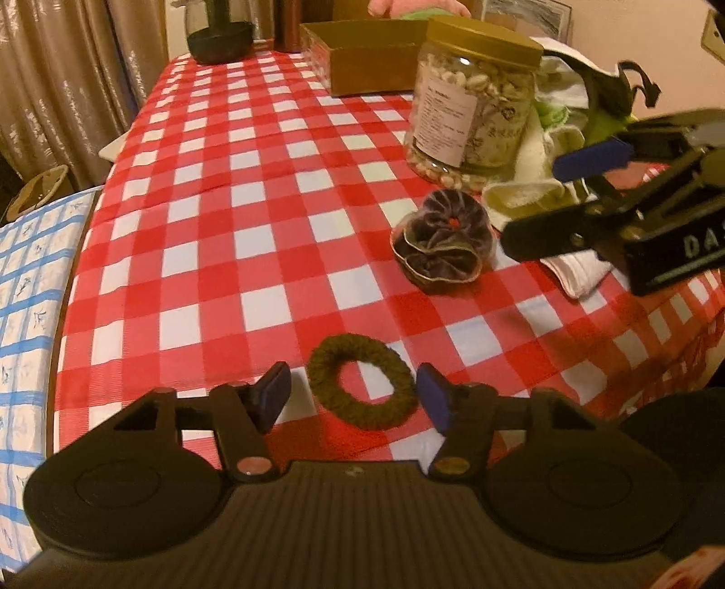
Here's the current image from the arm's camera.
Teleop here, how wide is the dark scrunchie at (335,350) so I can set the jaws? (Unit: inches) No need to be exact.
2
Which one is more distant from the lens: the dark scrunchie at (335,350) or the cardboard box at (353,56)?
cardboard box
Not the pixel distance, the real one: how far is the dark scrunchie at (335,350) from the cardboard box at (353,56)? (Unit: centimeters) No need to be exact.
34
